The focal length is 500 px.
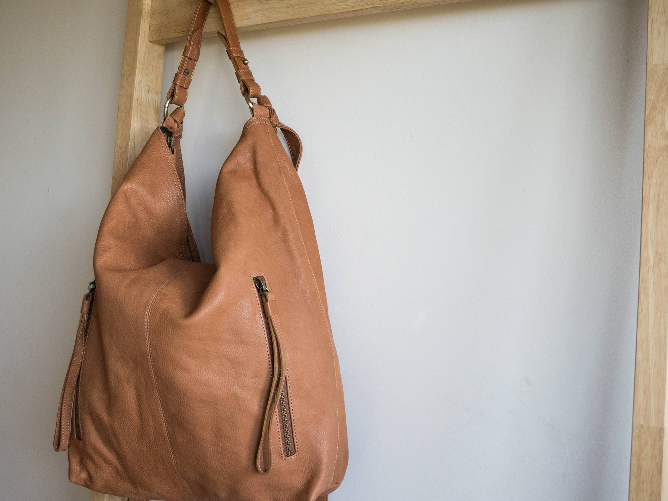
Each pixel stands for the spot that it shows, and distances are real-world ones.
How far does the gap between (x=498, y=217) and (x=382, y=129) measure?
22cm

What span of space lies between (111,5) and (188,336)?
759 mm

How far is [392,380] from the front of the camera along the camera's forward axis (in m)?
0.78

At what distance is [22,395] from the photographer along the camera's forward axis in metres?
1.09

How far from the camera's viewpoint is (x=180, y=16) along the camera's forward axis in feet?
2.86

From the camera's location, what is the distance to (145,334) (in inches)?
25.8

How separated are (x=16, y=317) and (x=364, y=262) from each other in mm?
821

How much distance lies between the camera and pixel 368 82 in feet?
2.62

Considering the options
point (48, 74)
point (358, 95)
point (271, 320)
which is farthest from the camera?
point (48, 74)

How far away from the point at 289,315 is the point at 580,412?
41 centimetres

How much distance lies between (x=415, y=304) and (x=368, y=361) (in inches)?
4.7

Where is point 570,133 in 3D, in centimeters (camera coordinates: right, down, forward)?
(32, -16, 69)

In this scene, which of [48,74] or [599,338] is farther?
[48,74]

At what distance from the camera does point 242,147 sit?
74 centimetres

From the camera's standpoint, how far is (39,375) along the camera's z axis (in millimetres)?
1074

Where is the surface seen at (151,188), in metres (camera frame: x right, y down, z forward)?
(-0.28, -0.10, 0.76)

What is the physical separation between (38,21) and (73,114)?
24cm

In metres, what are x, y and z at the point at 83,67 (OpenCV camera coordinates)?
(-0.52, -0.38, 1.04)

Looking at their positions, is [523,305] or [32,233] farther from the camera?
[32,233]

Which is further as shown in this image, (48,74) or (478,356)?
(48,74)

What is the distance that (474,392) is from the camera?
736mm

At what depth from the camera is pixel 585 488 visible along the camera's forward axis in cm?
68

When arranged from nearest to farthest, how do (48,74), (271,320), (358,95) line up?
(271,320), (358,95), (48,74)
